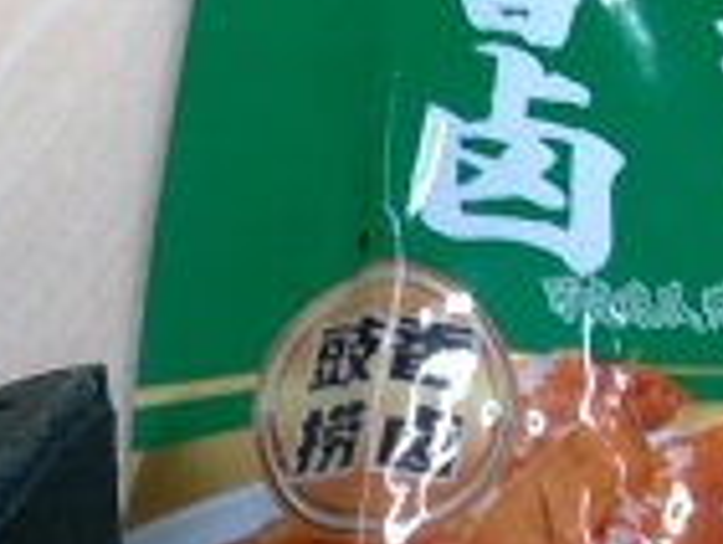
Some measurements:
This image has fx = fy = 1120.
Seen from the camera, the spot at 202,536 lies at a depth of 9.4 centimetres.
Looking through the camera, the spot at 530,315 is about 10.4 centimetres away.
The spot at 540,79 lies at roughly 11.8 centimetres from the camera.
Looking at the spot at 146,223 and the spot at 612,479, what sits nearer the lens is the spot at 612,479.
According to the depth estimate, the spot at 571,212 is 11.0 centimetres from the camera.
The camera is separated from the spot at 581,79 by 11.8 centimetres.
